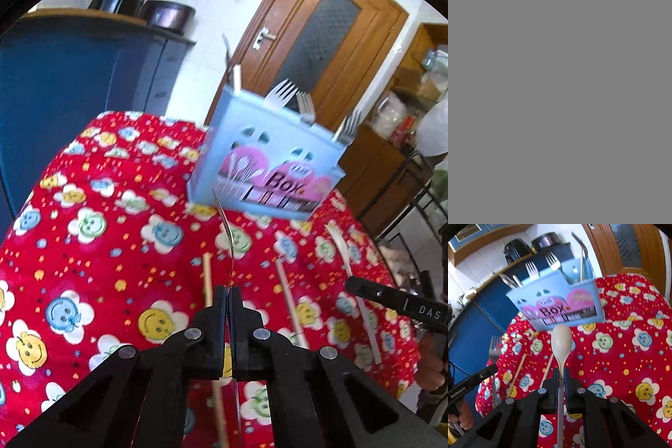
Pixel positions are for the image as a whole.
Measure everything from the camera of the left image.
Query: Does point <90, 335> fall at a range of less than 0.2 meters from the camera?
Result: yes
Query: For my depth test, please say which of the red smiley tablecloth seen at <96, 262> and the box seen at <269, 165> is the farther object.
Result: box
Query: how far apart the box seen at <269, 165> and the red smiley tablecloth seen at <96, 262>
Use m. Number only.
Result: 0.193
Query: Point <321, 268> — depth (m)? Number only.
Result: 0.254
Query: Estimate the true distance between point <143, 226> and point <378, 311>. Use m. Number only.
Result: 0.330
